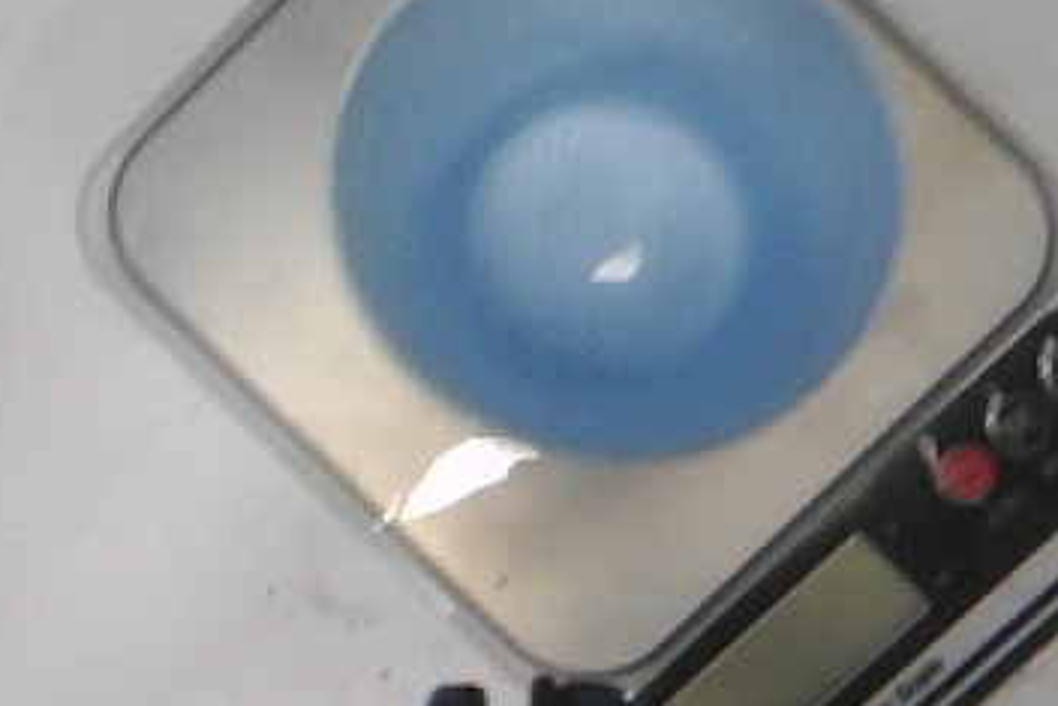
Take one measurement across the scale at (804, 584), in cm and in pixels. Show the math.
Physical span: about 13.4 cm
Opposite edges: (419, 568), (927, 61)
Apparent span = sqrt((927 - 419)^2 + (568 - 61)^2) = 718 px
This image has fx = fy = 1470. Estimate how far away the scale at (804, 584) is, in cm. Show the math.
Distance = focal length * physical span / apparent span = 1470 * 13.4 / 718 = 27.4 cm
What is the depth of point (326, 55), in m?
0.278
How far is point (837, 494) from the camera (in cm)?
27.8
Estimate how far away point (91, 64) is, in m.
0.319
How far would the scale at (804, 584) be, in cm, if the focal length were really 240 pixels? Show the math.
Distance = focal length * physical span / apparent span = 240 * 13.4 / 718 = 4.5 cm
